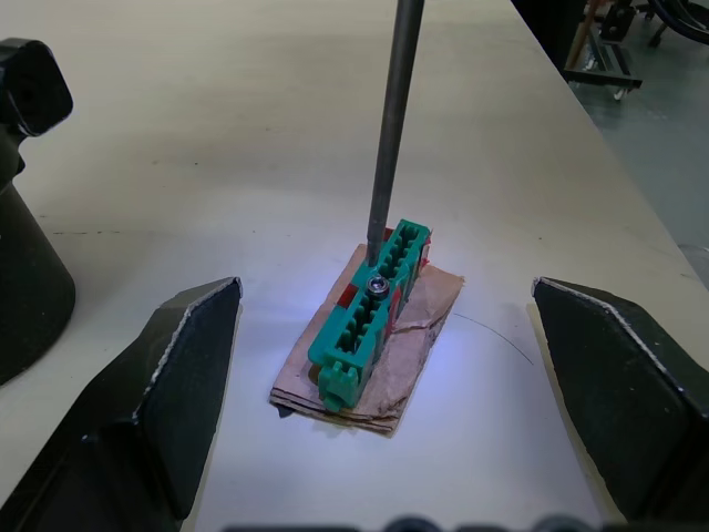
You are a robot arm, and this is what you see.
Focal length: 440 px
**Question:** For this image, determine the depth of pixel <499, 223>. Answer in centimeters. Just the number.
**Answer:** 13.7

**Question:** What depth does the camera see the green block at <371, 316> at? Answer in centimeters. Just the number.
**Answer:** 9.1

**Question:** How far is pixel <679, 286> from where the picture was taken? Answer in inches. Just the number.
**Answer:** 4.7

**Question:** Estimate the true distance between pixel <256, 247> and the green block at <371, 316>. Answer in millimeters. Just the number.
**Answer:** 50

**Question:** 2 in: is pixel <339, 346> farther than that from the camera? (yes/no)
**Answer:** Yes

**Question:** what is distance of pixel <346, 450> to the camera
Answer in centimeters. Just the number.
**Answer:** 8.8

